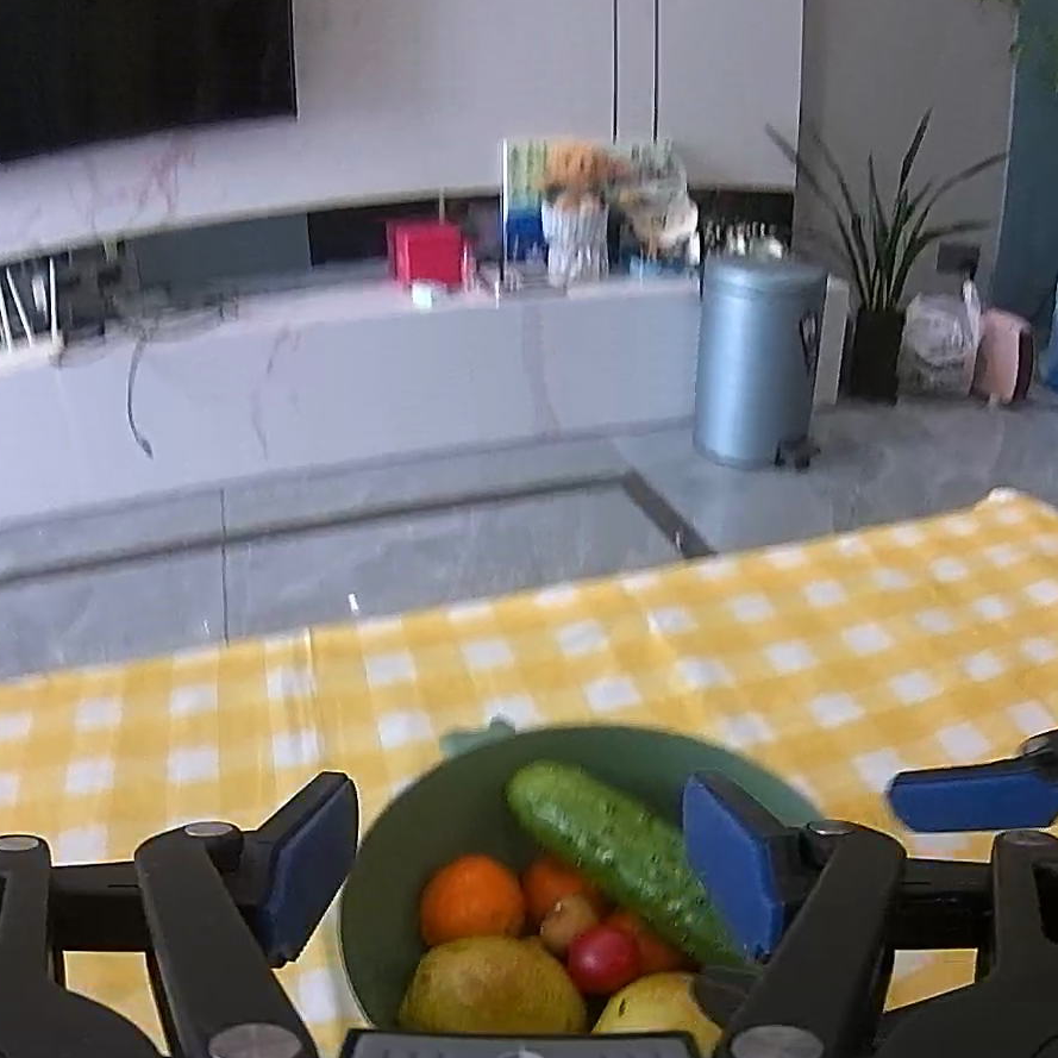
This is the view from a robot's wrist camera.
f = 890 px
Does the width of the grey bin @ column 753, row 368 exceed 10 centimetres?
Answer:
Yes.
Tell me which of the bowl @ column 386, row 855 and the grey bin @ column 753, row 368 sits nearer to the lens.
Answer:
Pretty sure it's the bowl.
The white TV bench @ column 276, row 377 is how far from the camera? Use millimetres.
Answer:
Around 1612 millimetres.
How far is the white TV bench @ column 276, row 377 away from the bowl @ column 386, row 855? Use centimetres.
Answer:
That's roughly 142.5 centimetres.
